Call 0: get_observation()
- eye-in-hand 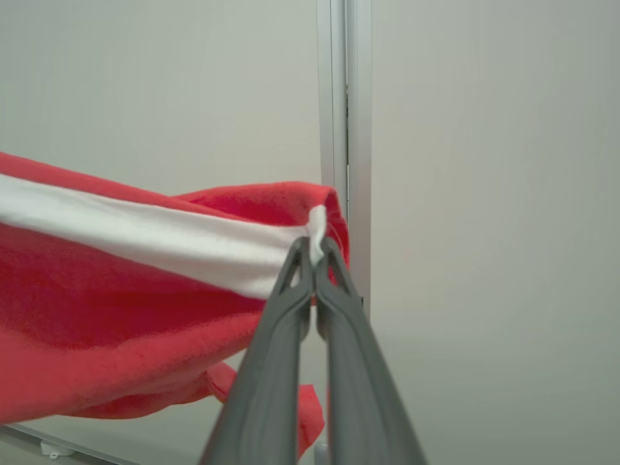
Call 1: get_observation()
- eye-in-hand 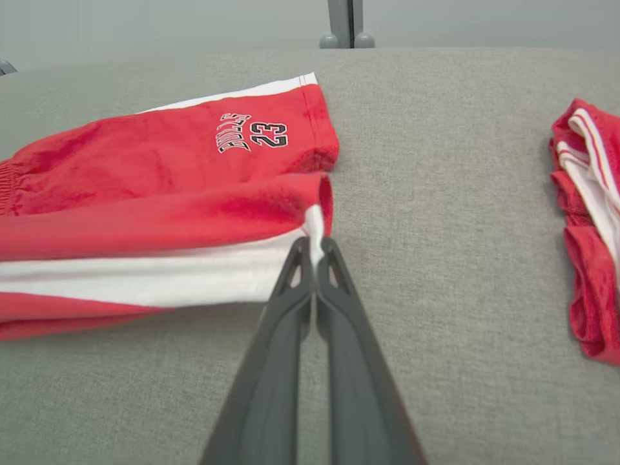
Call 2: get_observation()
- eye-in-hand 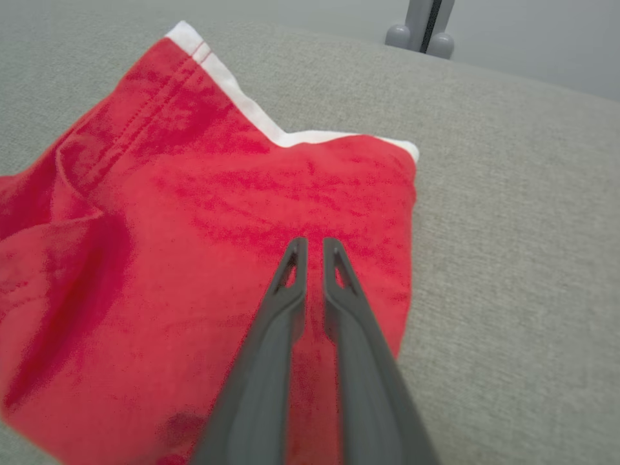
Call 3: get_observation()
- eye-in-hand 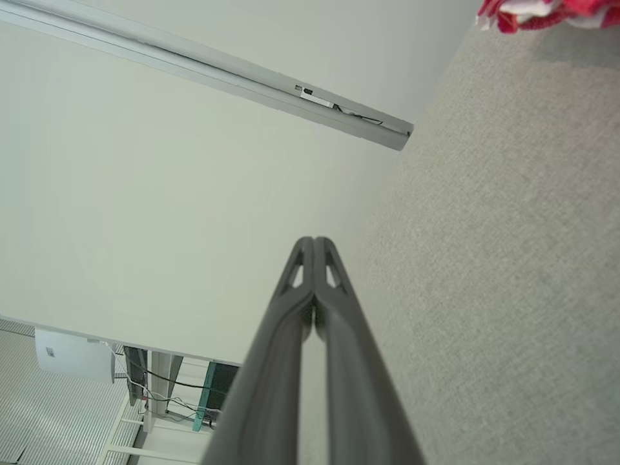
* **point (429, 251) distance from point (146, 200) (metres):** 0.73
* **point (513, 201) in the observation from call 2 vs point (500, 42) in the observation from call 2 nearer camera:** point (513, 201) in the observation from call 2
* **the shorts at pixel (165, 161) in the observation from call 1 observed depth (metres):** 0.26
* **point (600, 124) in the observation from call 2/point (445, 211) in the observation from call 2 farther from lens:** point (600, 124) in the observation from call 2
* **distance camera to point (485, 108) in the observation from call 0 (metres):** 0.36
